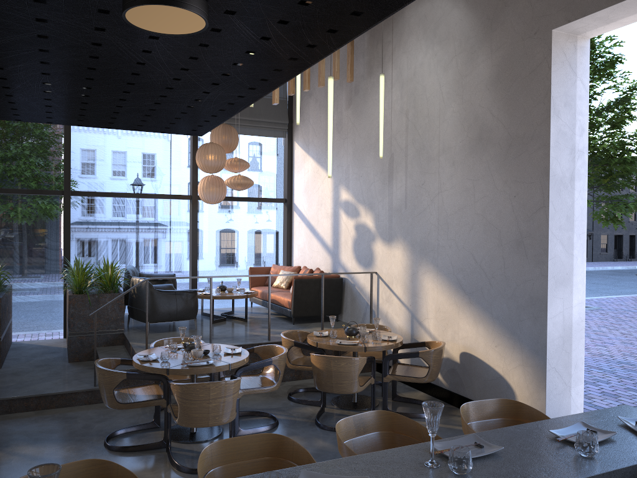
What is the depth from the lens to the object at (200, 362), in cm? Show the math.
Edge pixels: (184, 364), (213, 360)
Actual span across the line of sight ≈ 26.3 cm
Span in pixels = √((213 - 184)² + (364 - 360)²) = 29 px
Focal length ≈ 550 px
Depth = focal length · actual span / span in pixels = 550 · 26.3 / 29 = 498.8 cm
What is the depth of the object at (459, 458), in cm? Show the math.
Edge pixels: (460, 445), (460, 475)
Actual span across the line of sight ≈ 10.8 cm
Span in pixels = 475 - 445 = 30 px
Depth = focal length · actual span / span in pixels = 550 · 10.8 / 30 = 198.0 cm
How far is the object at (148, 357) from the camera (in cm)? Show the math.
Edge pixels: (136, 355), (158, 357)
Actual span across the line of sight ≈ 20.6 cm
Span in pixels = √((158 - 136)² + (357 - 355)²) = 22 px
Depth = focal length · actual span / span in pixels = 550 · 20.6 / 22 = 515.0 cm
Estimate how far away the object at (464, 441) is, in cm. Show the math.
Edge pixels: (434, 441), (503, 447)
Actual span across the line of sight ≈ 27.1 cm
Span in pixels = √((503 - 434)² + (447 - 441)²) = 69 px
Depth = focal length · actual span / span in pixels = 550 · 27.1 / 69 = 216.0 cm
